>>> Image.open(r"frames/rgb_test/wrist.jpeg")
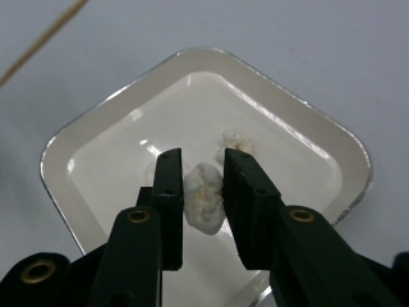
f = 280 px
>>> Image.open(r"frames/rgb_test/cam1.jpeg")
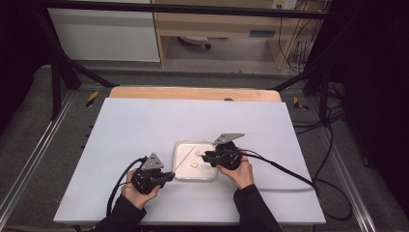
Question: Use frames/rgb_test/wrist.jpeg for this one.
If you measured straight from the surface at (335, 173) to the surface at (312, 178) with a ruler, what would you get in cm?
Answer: 1.3 centimeters.

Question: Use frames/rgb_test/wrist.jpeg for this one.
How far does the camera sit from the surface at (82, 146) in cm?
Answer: 18.7 centimeters.

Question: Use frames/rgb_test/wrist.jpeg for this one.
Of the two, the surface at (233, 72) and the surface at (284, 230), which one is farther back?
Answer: The surface at (233, 72).

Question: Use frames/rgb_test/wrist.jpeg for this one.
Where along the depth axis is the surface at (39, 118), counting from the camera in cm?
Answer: 20.8 centimeters.

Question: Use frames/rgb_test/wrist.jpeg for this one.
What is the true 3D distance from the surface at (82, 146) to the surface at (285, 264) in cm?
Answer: 16.2 centimeters.

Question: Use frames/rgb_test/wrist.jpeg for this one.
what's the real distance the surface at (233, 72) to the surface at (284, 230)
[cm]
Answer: 15.3 centimeters.

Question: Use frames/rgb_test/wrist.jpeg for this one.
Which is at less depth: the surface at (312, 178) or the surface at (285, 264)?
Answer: The surface at (285, 264).

